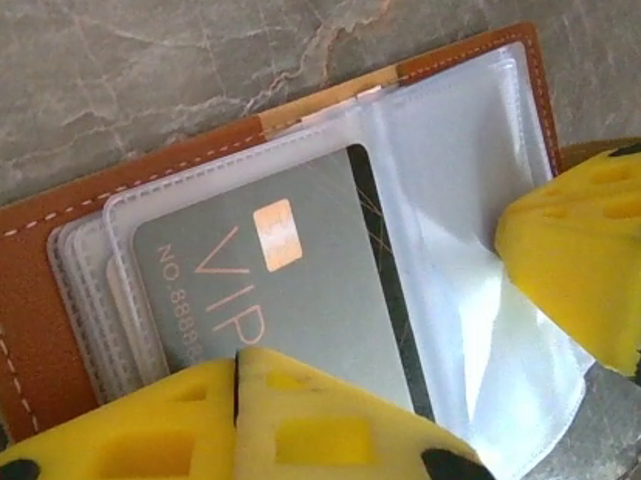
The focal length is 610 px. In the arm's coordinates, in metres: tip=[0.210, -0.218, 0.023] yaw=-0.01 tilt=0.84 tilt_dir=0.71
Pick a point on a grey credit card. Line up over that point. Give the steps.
Grey credit card: pixel (277, 281)
Where the gripper would land: (190, 363)
Offset right in the image ≈ 0.015 m
Offset up in the image ≈ 0.014 m
Image right, in the arm's axes = (cos(yaw), sin(yaw)) = (cos(-0.01), sin(-0.01)) = (1.000, -0.010)
Image up, in the arm's axes = (-sin(yaw), cos(yaw)) = (0.010, 1.000)
Move = offset right * image right + offset up * image up = 0.015 * (1.000, -0.010) + 0.014 * (0.010, 1.000) = (0.015, 0.014) m
New position = tip + move = (0.210, -0.218) + (0.015, 0.014) = (0.225, -0.204) m
Distance to move = sqrt(0.015^2 + 0.014^2) = 0.021 m
Lined up before moving (within 0.02 m)? 0.021 >= 0.02, so no
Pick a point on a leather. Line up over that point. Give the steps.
Leather: pixel (16, 281)
Where the gripper would land: (190, 363)
Offset right in the image ≈ -0.031 m
Offset up in the image ≈ 0.018 m
Image right, in the arm's axes = (cos(yaw), sin(yaw)) = (cos(-0.01), sin(-0.01)) = (1.000, -0.010)
Image up, in the arm's axes = (-sin(yaw), cos(yaw)) = (0.010, 1.000)
Move = offset right * image right + offset up * image up = -0.031 * (1.000, -0.010) + 0.018 * (0.010, 1.000) = (-0.031, 0.018) m
New position = tip + move = (0.210, -0.218) + (-0.031, 0.018) = (0.179, -0.200) m
Distance to move = sqrt((-0.031)^2 + 0.018^2) = 0.036 m
Lined up before moving (within 0.02 m)? 0.036 >= 0.02, so no
